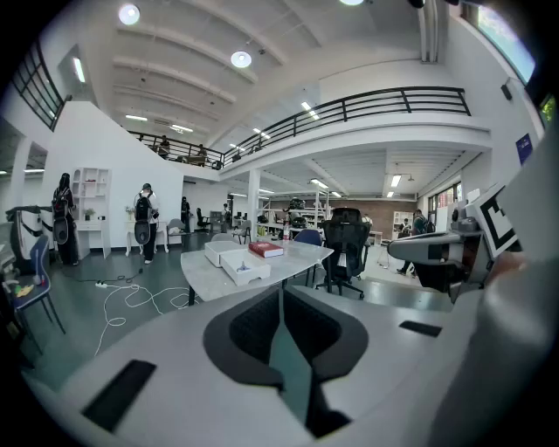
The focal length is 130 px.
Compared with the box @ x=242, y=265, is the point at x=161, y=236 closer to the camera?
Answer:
No
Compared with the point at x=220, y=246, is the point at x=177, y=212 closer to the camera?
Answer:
No
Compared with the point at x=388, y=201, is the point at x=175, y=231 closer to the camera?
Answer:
Yes
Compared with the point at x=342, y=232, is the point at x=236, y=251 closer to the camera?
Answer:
Yes
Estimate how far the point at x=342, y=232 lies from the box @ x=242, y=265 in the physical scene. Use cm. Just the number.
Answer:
115
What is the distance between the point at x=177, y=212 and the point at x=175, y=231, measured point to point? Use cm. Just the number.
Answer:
61
